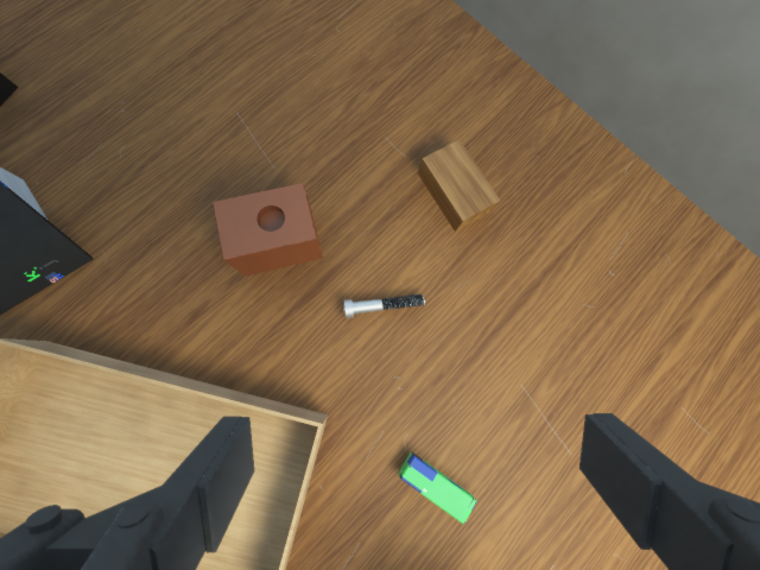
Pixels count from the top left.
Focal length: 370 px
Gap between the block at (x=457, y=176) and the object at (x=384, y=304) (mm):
63
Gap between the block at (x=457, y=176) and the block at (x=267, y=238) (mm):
97
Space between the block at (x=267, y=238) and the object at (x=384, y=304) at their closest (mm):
39
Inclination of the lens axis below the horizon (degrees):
78
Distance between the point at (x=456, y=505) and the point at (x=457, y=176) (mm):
243
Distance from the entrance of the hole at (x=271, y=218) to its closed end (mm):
9
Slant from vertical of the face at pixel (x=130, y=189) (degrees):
90
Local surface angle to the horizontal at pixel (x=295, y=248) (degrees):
89
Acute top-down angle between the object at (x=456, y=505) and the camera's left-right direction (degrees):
34
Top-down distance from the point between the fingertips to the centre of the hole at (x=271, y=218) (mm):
140
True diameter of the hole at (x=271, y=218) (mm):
19
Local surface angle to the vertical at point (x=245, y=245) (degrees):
90
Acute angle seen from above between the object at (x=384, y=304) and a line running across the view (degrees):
7
